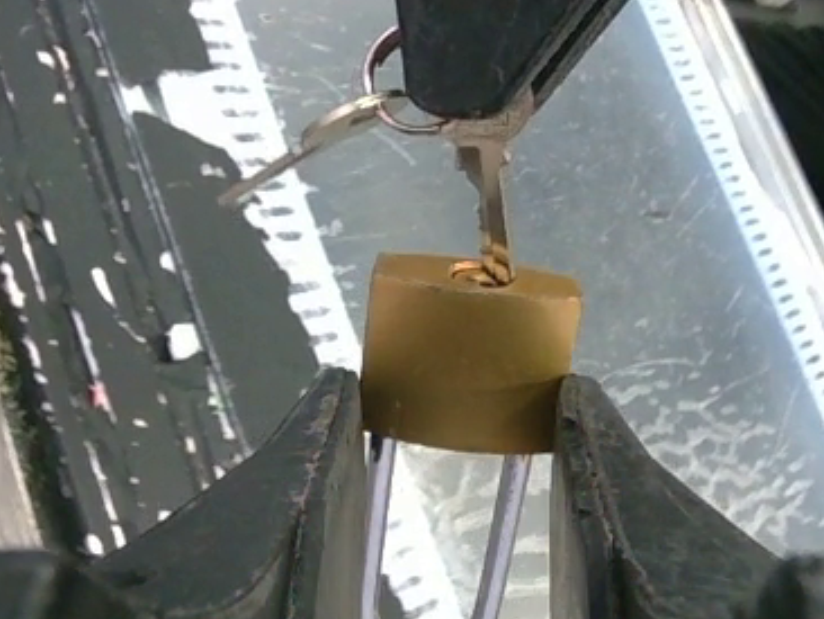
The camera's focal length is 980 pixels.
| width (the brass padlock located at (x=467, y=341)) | 0.029 metres. |
